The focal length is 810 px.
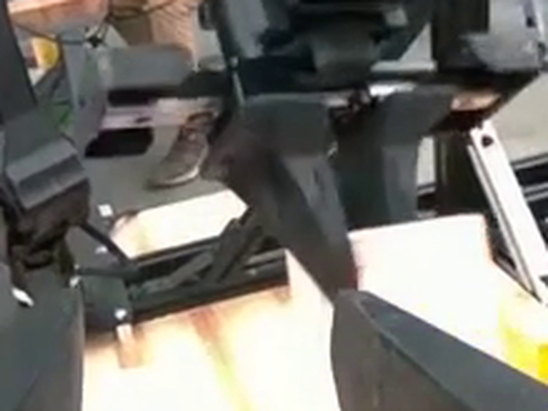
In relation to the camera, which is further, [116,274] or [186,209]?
[186,209]

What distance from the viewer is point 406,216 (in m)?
0.309

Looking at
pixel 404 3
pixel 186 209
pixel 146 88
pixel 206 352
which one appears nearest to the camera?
pixel 146 88

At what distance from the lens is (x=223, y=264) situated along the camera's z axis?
0.683 m

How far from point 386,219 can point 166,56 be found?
0.331 feet

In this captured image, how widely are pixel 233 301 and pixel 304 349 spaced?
86 mm

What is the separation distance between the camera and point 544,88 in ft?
9.956

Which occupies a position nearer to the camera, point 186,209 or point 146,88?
point 146,88

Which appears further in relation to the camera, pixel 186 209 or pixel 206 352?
pixel 186 209

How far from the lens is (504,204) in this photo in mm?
677

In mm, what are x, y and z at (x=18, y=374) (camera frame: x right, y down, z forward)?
(-24, 16, 74)

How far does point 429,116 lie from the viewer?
0.318 metres

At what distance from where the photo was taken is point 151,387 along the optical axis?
60.1 centimetres

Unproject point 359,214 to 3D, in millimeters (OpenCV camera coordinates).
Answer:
(31, 3, 315)

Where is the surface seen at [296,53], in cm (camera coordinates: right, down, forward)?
(0.7, -5.4, 29.5)

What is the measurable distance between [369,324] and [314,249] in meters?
0.199

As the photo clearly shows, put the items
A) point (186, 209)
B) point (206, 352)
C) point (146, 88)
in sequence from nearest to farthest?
point (146, 88) → point (206, 352) → point (186, 209)

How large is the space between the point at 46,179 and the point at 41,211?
0.027 meters

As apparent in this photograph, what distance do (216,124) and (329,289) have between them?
0.072m

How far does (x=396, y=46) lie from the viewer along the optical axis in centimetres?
31.7

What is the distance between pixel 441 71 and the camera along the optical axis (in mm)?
330

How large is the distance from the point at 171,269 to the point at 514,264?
0.282 metres

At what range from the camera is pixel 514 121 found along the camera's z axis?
2.811 metres
